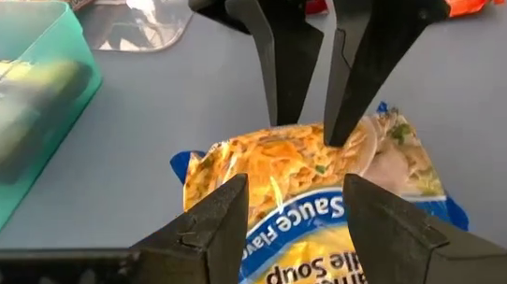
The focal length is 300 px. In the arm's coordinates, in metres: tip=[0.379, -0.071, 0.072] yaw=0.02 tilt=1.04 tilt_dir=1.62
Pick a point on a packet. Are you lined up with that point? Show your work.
Packet: pixel (300, 264)
Going straight down, the gripper lands at: (296, 218)
Gap right in the image ≈ 0.001 m
Gap up in the image ≈ -0.018 m
Image right, in the arm's axes = (cos(yaw), sin(yaw)) = (cos(0.02), sin(0.02)) = (1.000, 0.020)
Image up, in the arm's axes = (-sin(yaw), cos(yaw)) = (-0.020, 1.000)
Move = gap right × image right + gap up × image up = 0.001 × (1.000, 0.020) + (-0.018) × (-0.020, 1.000) = (0.001, -0.018) m
Goal = tip + move = (0.379, -0.071) + (0.001, -0.018) = (0.380, -0.089) m
Distance to move = √(0.001² + (-0.018)²) = 0.018 m
Lined up (within 0.02 m)? 0.018 < 0.02, so yes
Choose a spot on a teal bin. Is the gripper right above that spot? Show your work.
Teal bin: pixel (33, 73)
Going straight down, the gripper lands at: (296, 218)
Gap right in the image ≈ -0.169 m
Gap up in the image ≈ 0.103 m
Image right, in the arm's axes = (cos(yaw), sin(yaw)) = (cos(0.02), sin(0.02)) = (1.000, 0.020)
Image up, in the arm's axes = (-sin(yaw), cos(yaw)) = (-0.020, 1.000)
Move = gap right × image right + gap up × image up = -0.169 × (1.000, 0.020) + 0.103 × (-0.020, 1.000) = (-0.171, 0.100) m
Goal = tip + move = (0.379, -0.071) + (-0.171, 0.100) = (0.208, 0.029) m
Distance to move = √((-0.171)² + 0.100²) = 0.198 m
Lined up (within 0.02 m)? 0.198 ≥ 0.02, so no
